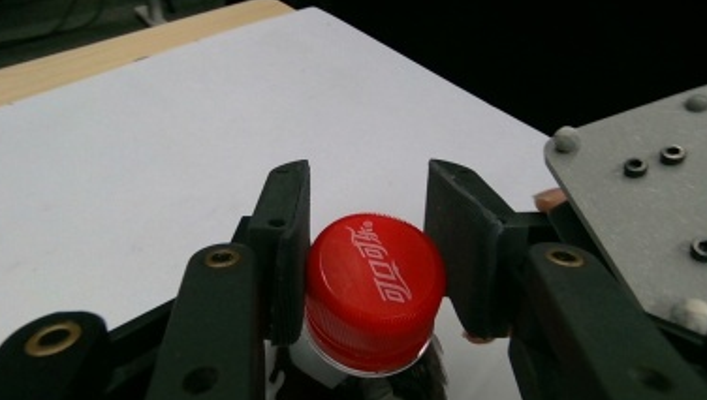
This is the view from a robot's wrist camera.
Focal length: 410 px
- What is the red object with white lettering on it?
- It is a screw cap on a bottle.
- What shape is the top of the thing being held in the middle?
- Round, like a disc
- Which has more distance from the camera: the point at [401, 329] or the point at [465, 74]?
- the point at [465, 74]
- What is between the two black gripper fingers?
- A bottle with a red cap
